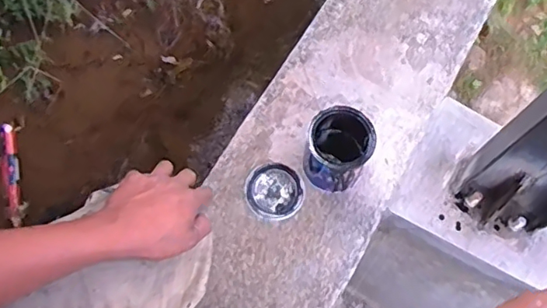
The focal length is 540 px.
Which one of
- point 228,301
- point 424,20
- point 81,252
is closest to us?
point 81,252

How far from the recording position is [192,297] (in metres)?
0.674

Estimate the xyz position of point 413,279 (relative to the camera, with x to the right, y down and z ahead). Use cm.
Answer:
(30.8, 27.6, 119.5)

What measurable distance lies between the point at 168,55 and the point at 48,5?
393 millimetres

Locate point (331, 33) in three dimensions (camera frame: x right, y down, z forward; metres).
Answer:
(0.115, -0.238, 1.078)

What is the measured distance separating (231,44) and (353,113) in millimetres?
1035

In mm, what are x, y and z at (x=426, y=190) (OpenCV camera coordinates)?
(274, 65, 978)

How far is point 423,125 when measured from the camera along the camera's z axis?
1.020m

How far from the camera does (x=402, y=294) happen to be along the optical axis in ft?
4.214

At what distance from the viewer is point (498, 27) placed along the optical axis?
5.814 ft

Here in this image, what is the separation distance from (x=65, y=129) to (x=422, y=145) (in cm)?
121.1

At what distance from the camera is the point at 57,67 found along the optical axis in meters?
1.797

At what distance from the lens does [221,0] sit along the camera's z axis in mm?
1934

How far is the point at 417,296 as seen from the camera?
4.120 ft

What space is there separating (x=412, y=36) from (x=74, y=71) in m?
1.182

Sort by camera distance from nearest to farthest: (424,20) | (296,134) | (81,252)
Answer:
(81,252)
(296,134)
(424,20)

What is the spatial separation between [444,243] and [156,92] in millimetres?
1152

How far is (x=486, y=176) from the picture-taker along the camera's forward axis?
0.916 meters

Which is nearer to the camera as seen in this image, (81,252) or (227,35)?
(81,252)

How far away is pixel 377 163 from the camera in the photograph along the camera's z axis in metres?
0.989

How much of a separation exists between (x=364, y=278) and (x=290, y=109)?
0.515 meters

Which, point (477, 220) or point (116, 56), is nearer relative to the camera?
point (477, 220)

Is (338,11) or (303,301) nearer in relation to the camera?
(303,301)
